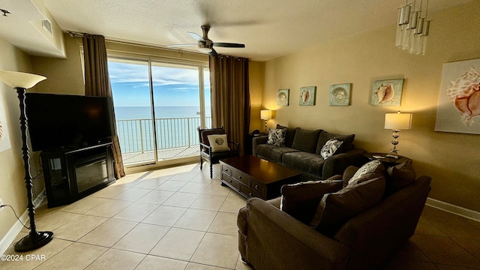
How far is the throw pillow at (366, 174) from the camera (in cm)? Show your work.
Endpoints: (347, 182), (385, 170)
Real span ≈ 32.5 cm
Apparent span = √((385 − 347)² + (182 − 170)²) = 40 px
Focal length ≈ 200 px
Distance = focal length × real span / apparent span = 200 × 32.5 / 40 = 162.5 cm
